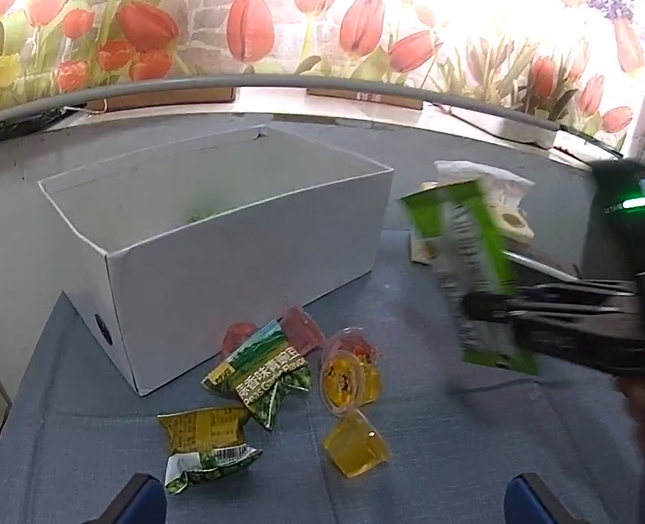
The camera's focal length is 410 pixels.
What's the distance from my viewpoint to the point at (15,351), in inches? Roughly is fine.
That's 26 inches.

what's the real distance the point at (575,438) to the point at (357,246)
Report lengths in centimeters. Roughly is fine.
About 27 centimeters.

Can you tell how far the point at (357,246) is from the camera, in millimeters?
411 millimeters.

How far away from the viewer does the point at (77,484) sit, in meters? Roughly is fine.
The depth is 0.20 meters.

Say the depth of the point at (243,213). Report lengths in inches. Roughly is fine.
Its depth is about 11 inches.

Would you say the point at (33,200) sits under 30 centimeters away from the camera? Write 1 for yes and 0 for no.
0

